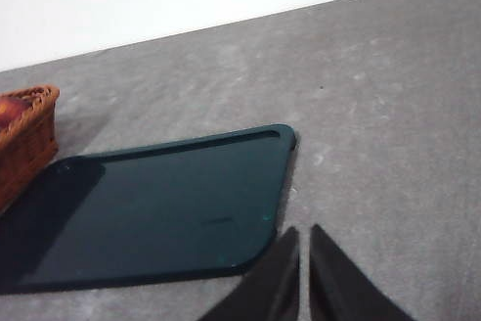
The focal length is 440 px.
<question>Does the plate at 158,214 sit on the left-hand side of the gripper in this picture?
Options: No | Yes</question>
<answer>Yes</answer>
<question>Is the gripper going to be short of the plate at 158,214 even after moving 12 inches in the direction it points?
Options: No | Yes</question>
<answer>No</answer>
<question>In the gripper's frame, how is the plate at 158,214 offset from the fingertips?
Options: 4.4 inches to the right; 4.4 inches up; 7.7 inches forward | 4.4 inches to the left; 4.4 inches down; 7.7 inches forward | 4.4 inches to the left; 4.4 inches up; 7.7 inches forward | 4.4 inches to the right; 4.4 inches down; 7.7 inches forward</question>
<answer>4.4 inches to the left; 4.4 inches down; 7.7 inches forward</answer>
